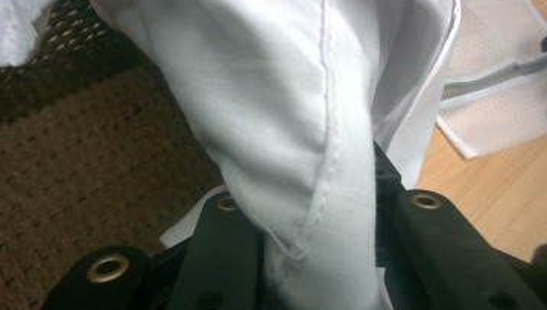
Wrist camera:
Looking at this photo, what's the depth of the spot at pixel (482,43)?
About 441 mm.
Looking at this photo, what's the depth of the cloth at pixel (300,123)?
About 68 mm.
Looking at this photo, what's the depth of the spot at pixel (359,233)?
About 68 mm.
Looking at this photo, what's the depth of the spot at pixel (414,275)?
About 68 mm.
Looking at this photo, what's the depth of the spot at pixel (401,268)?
About 74 mm.
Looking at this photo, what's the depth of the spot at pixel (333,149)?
About 67 mm.
